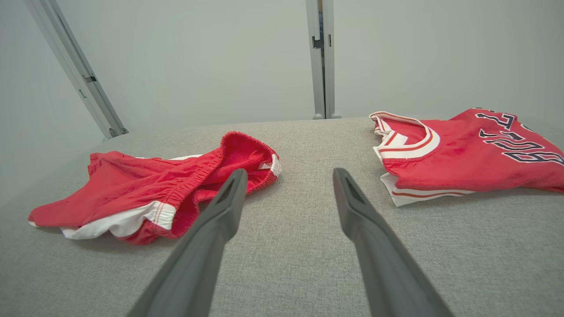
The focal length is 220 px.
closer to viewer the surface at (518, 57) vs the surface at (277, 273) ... The surface at (277, 273)
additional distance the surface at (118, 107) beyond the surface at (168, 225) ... 79.8 cm
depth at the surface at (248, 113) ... 90.0 cm
